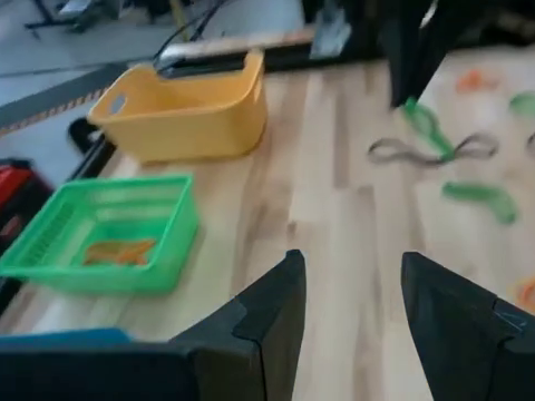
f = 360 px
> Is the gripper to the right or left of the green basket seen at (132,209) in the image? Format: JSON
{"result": "right"}
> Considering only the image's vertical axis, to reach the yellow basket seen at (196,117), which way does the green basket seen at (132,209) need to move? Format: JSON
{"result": "up"}
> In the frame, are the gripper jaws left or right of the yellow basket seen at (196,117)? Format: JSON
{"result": "right"}
